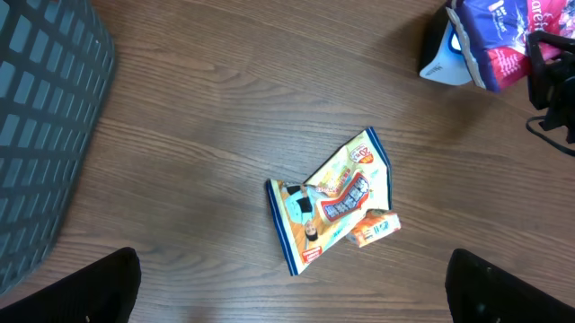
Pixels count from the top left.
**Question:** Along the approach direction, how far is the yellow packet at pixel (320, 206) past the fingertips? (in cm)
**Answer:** The yellow packet at pixel (320, 206): 27.8 cm.

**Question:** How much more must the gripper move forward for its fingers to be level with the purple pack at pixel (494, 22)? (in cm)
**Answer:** Roughly 30.3 cm ahead of the tips.

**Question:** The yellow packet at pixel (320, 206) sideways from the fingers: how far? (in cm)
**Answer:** Roughly 4.5 cm right for the yellow packet at pixel (320, 206).

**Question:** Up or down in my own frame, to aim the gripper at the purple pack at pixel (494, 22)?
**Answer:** For pointing at the purple pack at pixel (494, 22), the required vertical shift in gripper coordinates is up.

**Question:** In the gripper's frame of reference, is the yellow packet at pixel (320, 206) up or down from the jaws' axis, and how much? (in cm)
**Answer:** In the end effector's frame, the vertical correction needed to align with the yellow packet at pixel (320, 206) is 17.0 cm down.

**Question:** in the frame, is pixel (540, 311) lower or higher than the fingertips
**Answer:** Pixel (540, 311) is lower in the frame.

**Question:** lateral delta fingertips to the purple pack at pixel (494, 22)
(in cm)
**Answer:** Roughly 23.9 cm right for the purple pack at pixel (494, 22).

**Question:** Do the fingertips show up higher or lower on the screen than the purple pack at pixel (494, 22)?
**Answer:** In the frame, the fingertips appear lower than the purple pack at pixel (494, 22).

